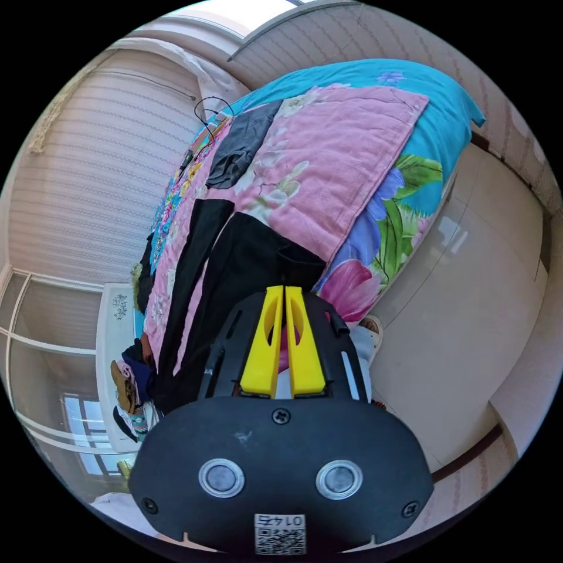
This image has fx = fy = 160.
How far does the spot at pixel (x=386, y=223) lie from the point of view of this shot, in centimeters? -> about 17.8 centimeters
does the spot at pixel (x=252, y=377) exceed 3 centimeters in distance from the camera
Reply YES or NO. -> YES
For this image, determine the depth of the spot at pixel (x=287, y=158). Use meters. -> about 0.264 meters
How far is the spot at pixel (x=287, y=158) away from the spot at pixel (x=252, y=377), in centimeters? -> about 35.2 centimeters
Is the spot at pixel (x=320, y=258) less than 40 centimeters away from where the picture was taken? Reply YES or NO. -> YES
